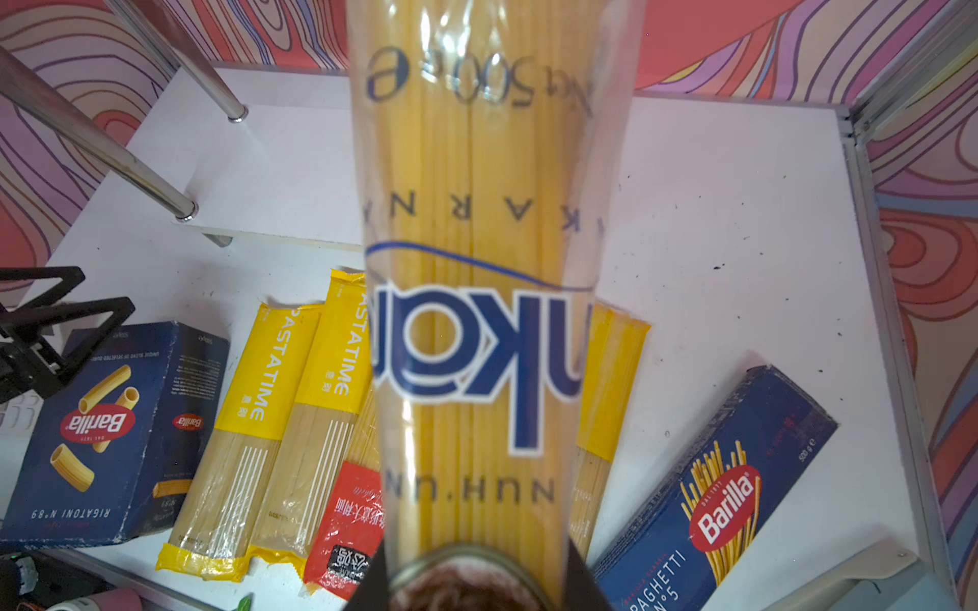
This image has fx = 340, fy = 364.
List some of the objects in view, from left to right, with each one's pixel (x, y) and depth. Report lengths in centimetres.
- blue rigatoni box: [114, 456], 34.0 cm
- yellow pasta package: [209, 538], 34.3 cm
- yellow pasta package: [334, 384], 38.5 cm
- yellow pasta package: [616, 342], 36.8 cm
- blue spaghetti box: [689, 534], 29.2 cm

